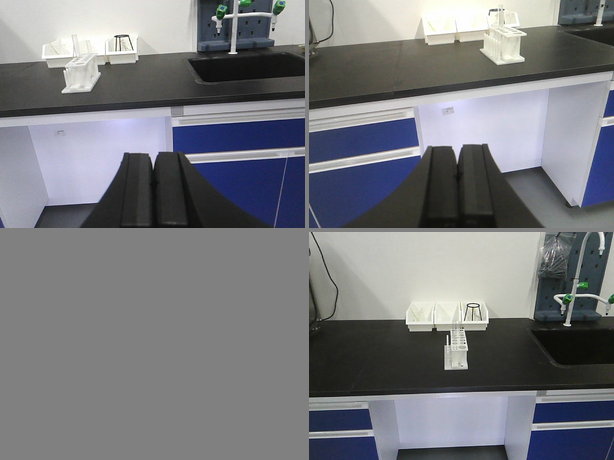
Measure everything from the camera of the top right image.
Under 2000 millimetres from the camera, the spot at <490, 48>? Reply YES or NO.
YES
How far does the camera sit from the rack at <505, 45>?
812 millimetres
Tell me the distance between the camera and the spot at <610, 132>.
878 millimetres
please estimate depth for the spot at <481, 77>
708 millimetres
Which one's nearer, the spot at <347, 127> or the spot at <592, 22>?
the spot at <347, 127>
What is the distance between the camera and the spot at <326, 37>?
1235 millimetres
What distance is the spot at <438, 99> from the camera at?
688 millimetres
